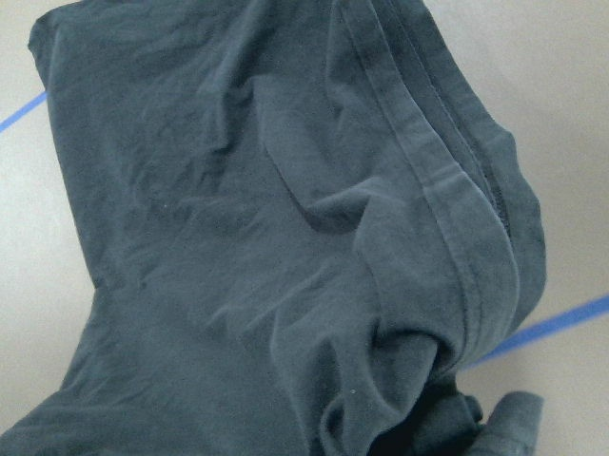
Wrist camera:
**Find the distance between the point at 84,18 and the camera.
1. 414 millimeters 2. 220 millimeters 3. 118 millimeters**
1.

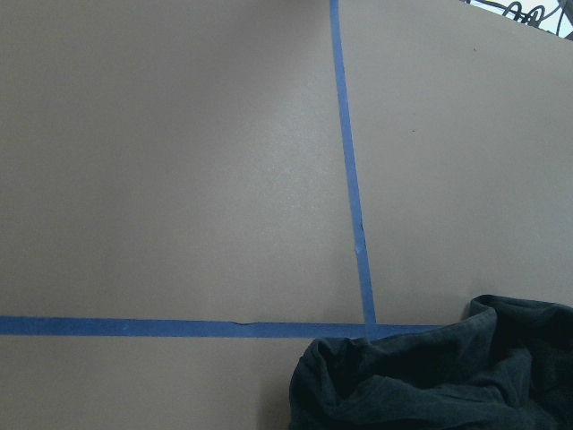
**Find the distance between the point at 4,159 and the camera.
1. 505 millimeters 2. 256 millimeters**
2.

